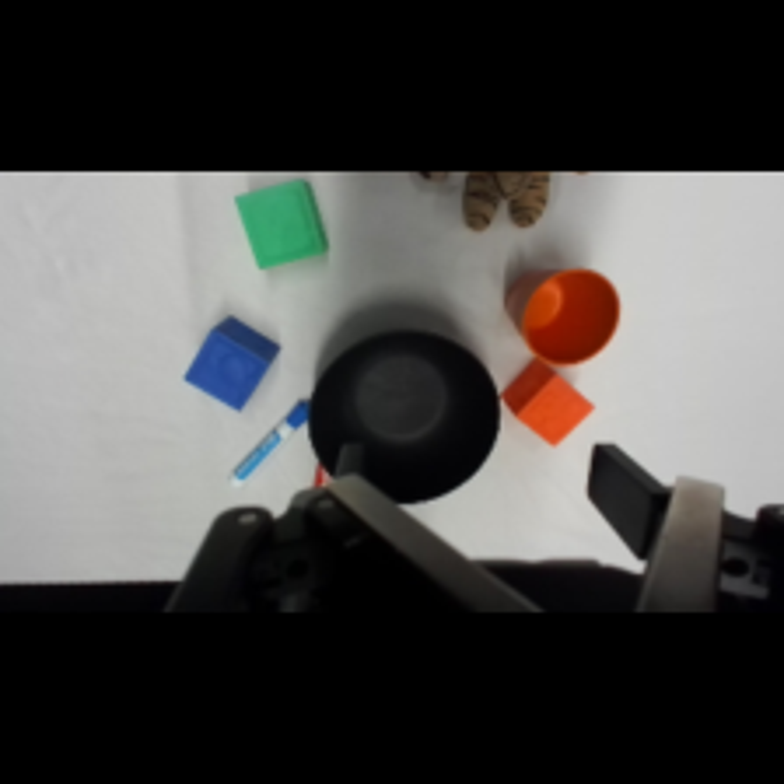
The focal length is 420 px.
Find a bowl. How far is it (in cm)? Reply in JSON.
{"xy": [407, 418], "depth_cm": 44.5}
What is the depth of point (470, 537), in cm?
51.2
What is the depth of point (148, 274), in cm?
38.7
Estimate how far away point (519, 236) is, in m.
0.393
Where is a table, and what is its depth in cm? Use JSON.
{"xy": [106, 351], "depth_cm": 40.9}
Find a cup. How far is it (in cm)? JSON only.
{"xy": [568, 313], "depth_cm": 40.2}
